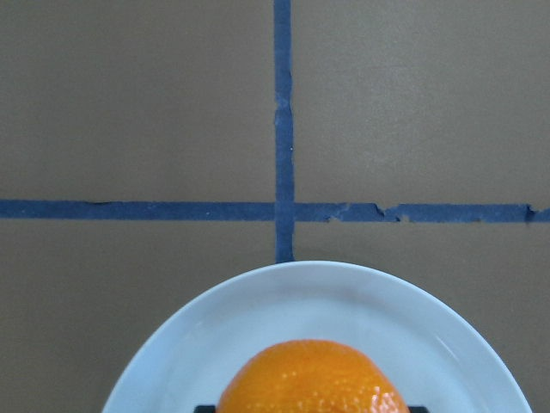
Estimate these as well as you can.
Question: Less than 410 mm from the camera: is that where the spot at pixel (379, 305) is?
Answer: Yes

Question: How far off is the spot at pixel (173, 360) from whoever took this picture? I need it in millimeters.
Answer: Roughly 177 mm

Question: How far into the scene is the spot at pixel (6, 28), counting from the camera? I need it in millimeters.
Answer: Roughly 228 mm

